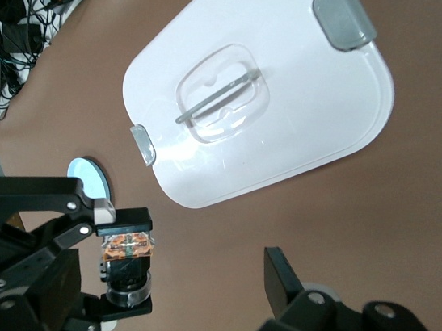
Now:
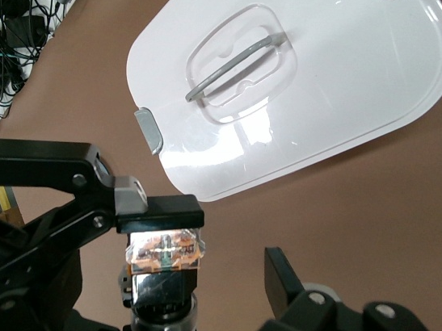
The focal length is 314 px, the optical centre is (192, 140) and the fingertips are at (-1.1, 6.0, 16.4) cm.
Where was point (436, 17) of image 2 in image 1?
[375, 70]
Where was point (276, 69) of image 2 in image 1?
[253, 99]
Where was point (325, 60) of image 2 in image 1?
[291, 95]
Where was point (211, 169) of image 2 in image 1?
[198, 181]
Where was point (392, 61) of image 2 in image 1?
[343, 101]
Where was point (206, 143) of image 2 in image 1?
[194, 158]
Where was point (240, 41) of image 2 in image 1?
[222, 73]
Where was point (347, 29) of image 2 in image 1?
[308, 72]
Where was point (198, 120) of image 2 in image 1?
[187, 138]
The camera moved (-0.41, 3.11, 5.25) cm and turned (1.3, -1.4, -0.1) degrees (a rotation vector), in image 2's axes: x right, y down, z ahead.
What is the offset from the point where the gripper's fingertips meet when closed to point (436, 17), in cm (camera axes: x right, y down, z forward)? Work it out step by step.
Same point in image 1: (375, 70)
Lens distortion: small
Corrected for the turn = (375, 70) rotated by (-1.3, 1.4, 0.1) degrees = (385, 77)
Shift in y = 77 − 17 = 60 px
Pixels from centre = 77 − 140 = -63 px
Depth = (focal length × move down − pixels from centre × move ahead) / shift = (314 × 3.11 − (-63) × 5.25) / 60 = (976.54 − (-330.75)) / 60 = 1307.29 / 60 = 21.8 cm
Right of the camera ≈ 17.2 cm
Down from the camera ≈ -8.6 cm
Offset = (right, down, depth) − fingertips = (17.2, -8.6, 21.8) − (-1.1, 6.0, 16.4) = (18.3, -14.6, 5.4) cm
Between the fingers? no
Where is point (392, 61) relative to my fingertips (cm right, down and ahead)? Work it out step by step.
Same point in image 1: (343, 101)
Lens distortion: small
Corrected for the turn = (343, 101) rotated by (-1.3, 1.4, 0.1) degrees = (352, 108)
Shift in y = 108 − 61 = 47 px
Pixels from centre = 108 − 140 = -32 px
Depth = (focal length × move down − pixels from centre × move ahead) / shift = (314 × 3.11 − (-32) × 5.25) / 47 = (976.54 − (-168)) / 47 = 1144.54 / 47 = 24.4 cm
Right of the camera ≈ 15.8 cm
Down from the camera ≈ -6.2 cm
Offset = (right, down, depth) − fingertips = (15.8, -6.2, 24.4) − (-1.1, 6.0, 16.4) = (16.9, -12.2, 8.0) cm
Between the fingers? no
